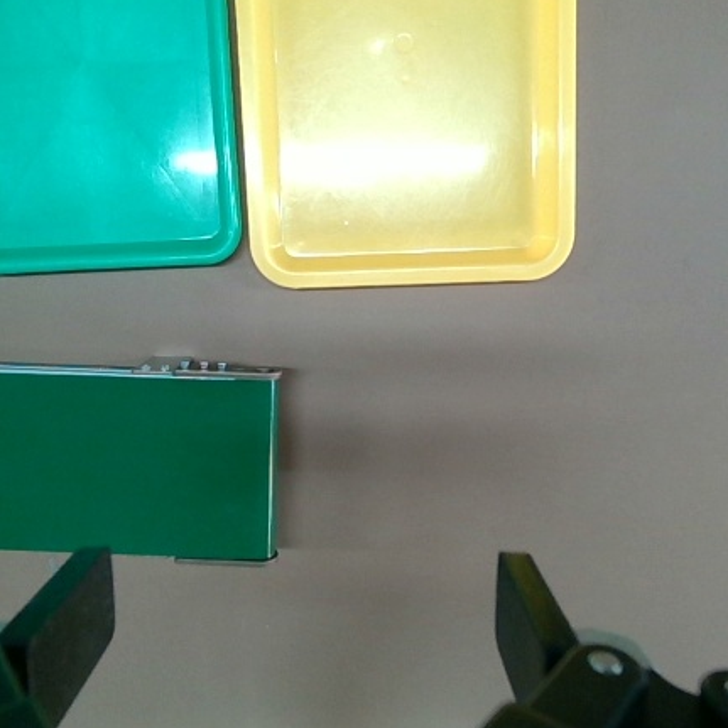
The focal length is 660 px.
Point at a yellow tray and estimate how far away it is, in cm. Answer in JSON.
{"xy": [401, 93], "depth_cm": 54.2}
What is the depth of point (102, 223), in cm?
55.9
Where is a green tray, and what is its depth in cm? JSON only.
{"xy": [63, 93], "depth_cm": 54.5}
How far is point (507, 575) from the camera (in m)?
0.137
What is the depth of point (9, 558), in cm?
60.5
